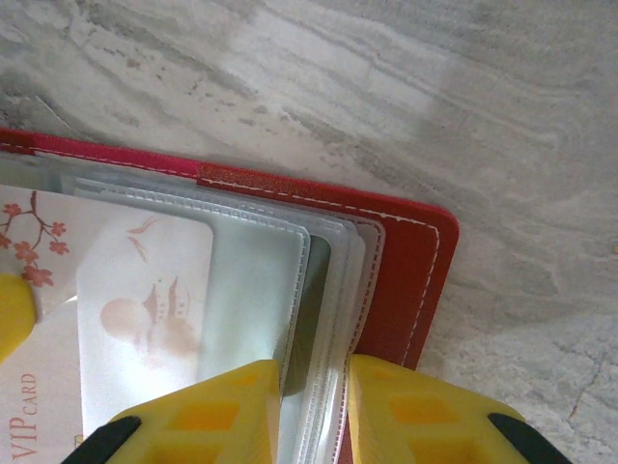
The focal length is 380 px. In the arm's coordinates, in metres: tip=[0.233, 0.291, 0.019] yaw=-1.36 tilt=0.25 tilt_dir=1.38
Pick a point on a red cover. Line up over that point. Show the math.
Red cover: pixel (421, 231)
Going straight down, the gripper lands at: (314, 375)
Error right in the picture ≈ 0.023 m
Error up in the picture ≈ 0.038 m
Picture right, in the arm's axes = (cos(yaw), sin(yaw)) = (cos(-1.36), sin(-1.36)) = (0.209, -0.978)
Picture up, in the arm's axes = (-sin(yaw), cos(yaw)) = (0.978, 0.209)
Move = error right × picture right + error up × picture up = 0.023 × (0.209, -0.978) + 0.038 × (0.978, 0.209) = (0.042, -0.015) m
New position = tip + move = (0.233, 0.291) + (0.042, -0.015) = (0.275, 0.276) m
Length of the move = √(0.042² + (-0.015)²) = 0.045 m
Lined up before moving (within 0.02 m)? 0.045 ≥ 0.02, so no
